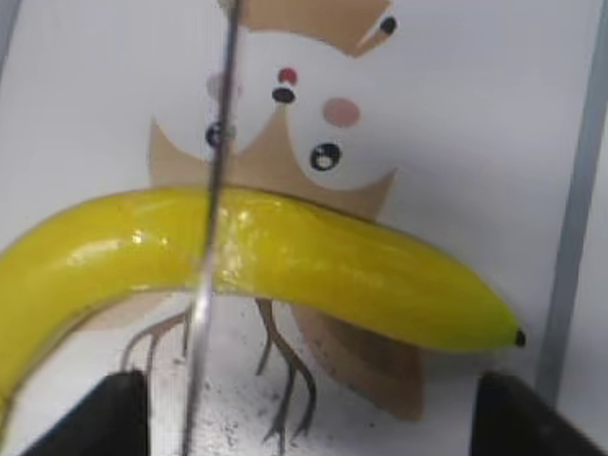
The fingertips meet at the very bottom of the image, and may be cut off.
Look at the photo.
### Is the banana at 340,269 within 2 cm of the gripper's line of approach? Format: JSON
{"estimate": false}

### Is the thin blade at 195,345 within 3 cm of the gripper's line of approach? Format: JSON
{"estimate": false}

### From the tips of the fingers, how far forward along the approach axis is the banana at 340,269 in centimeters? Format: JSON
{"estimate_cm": 12.8}

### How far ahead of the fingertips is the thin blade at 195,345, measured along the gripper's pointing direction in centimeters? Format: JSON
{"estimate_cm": 14.3}

